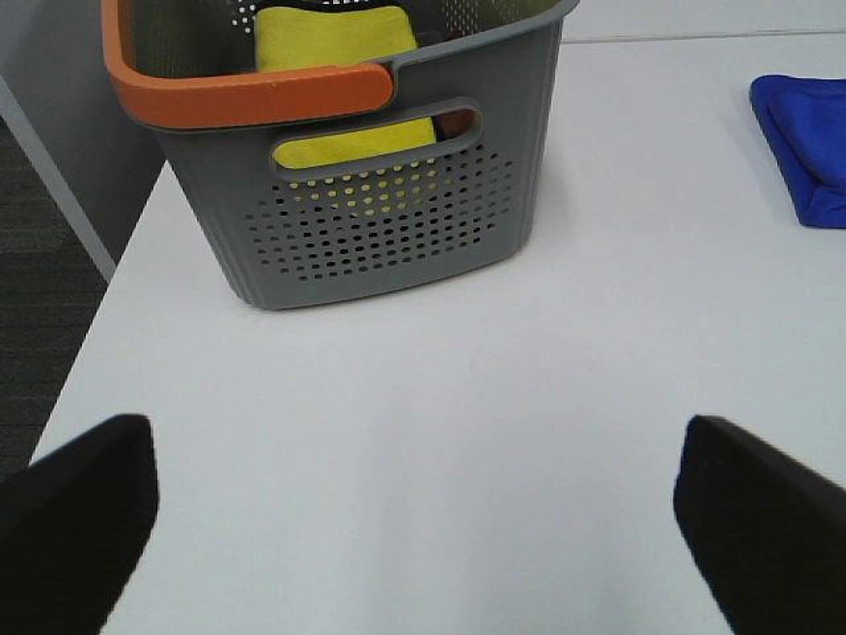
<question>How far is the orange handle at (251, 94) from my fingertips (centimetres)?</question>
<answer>About 23.9 cm straight-line.</answer>
